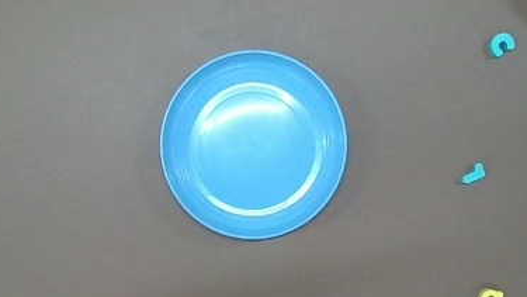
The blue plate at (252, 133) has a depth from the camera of 59.0 centimeters.
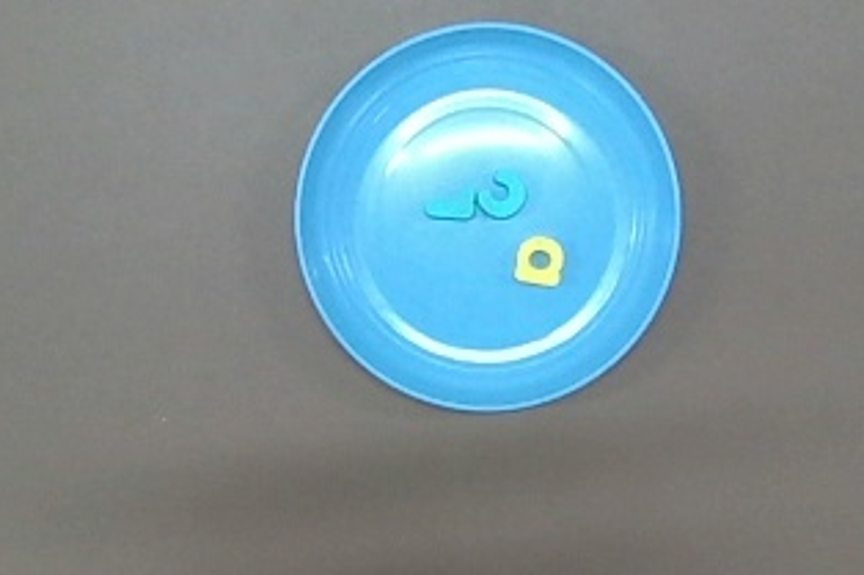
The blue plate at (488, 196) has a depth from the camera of 55.9 centimeters.
